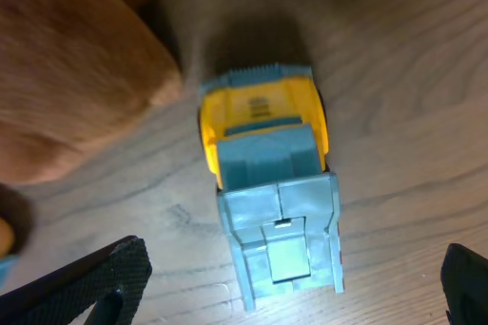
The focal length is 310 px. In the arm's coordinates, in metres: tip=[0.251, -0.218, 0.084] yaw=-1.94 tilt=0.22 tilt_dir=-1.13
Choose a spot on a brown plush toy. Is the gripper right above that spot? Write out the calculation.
Brown plush toy: pixel (85, 72)
Going straight down, the gripper lands at: (279, 225)
Gap right in the picture ≈ -0.064 m
Gap up in the picture ≈ 0.057 m
Picture right, in the arm's axes = (cos(yaw), sin(yaw)) = (cos(-1.94), sin(-1.94)) = (-0.361, -0.933)
Picture up, in the arm's axes = (-sin(yaw), cos(yaw)) = (0.933, -0.361)
Move = gap right * picture right + gap up * picture up = -0.064 * (-0.361, -0.933) + 0.057 * (0.933, -0.361) = (0.076, 0.039) m
Goal = tip + move = (0.251, -0.218) + (0.076, 0.039) = (0.327, -0.179) m
Distance to move = sqrt(0.076^2 + 0.039^2) = 0.085 m
Lined up (within 0.02 m)? 0.085 >= 0.02, so no
